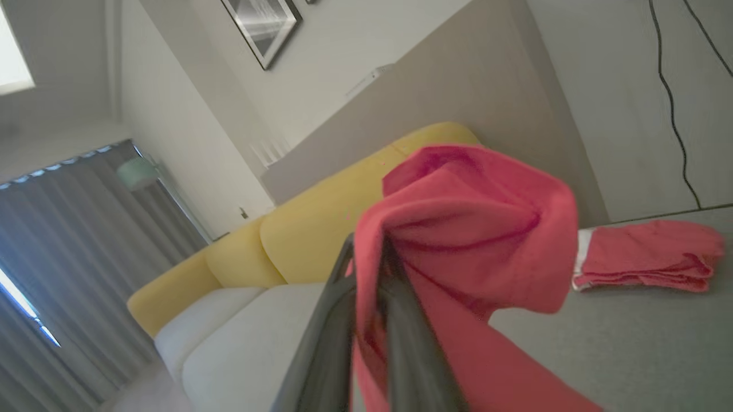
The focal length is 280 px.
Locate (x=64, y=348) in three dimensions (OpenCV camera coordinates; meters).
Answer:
(-2.581, 1.102, 2.229)

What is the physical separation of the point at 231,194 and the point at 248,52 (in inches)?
38.10

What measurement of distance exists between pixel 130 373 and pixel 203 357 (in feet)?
7.517

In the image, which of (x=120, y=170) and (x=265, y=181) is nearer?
(x=265, y=181)

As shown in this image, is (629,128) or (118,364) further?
(118,364)

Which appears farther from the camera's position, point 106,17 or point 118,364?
point 118,364

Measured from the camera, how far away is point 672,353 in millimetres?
278

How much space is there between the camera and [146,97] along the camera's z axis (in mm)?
2091

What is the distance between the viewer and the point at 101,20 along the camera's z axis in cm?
175.5

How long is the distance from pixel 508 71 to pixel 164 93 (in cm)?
214.8

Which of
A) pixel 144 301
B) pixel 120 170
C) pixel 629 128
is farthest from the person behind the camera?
pixel 120 170

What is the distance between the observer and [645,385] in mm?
266

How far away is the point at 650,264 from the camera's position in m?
0.342

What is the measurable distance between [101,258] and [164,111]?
1.609 meters

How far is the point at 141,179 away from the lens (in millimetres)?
2454

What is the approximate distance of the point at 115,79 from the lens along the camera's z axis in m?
2.258

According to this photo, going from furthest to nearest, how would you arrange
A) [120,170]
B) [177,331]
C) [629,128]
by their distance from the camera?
[120,170] > [177,331] > [629,128]

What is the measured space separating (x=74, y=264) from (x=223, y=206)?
154.3 centimetres

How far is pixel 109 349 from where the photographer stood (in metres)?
2.417

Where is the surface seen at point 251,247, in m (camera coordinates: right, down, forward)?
(-0.633, 0.155, 1.534)

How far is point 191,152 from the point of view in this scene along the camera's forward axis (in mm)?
2092

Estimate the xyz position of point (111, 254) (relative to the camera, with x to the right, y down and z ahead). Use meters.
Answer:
(-2.435, 0.340, 2.579)

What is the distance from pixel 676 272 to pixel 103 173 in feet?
12.536
